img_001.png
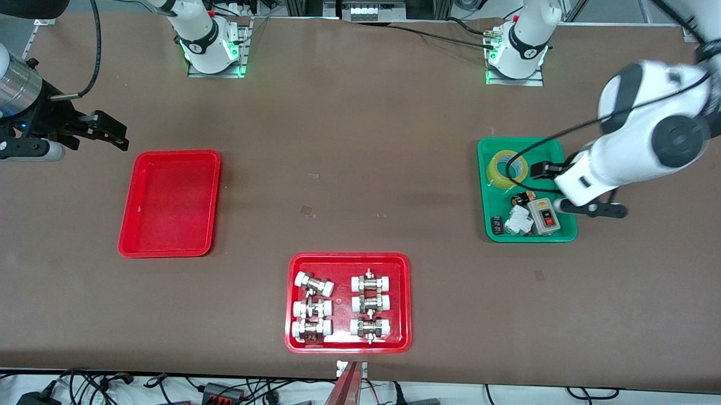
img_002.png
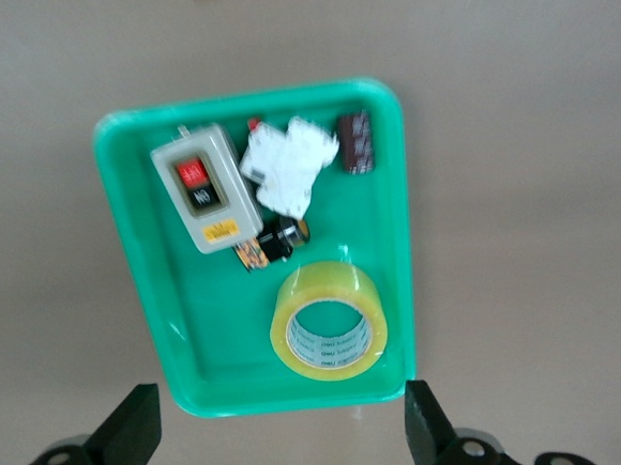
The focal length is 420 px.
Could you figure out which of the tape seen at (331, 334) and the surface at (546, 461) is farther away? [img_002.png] The tape seen at (331, 334).
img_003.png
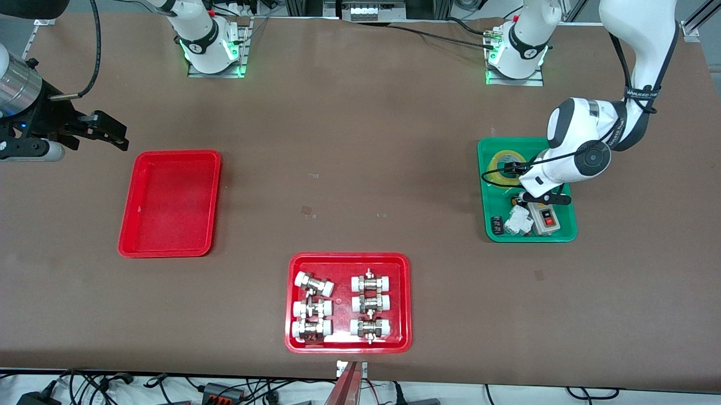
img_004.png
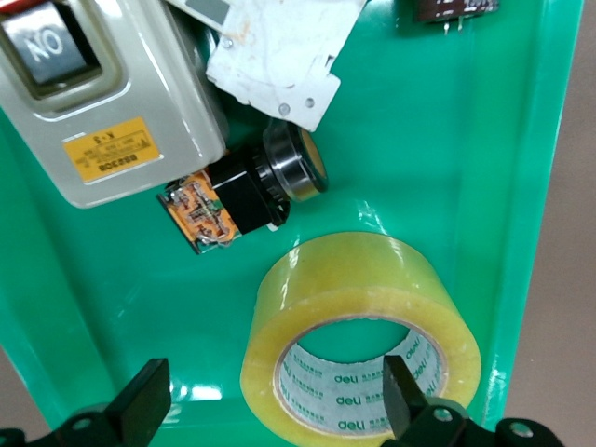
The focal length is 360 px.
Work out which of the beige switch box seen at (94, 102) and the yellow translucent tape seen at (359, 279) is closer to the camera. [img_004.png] The beige switch box.
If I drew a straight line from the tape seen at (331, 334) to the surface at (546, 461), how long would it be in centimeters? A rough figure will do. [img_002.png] 36 cm.
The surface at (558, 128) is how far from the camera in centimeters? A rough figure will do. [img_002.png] 37 cm.
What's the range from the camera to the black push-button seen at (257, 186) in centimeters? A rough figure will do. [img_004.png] 15 cm.
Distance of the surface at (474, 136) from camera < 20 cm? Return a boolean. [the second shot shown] False
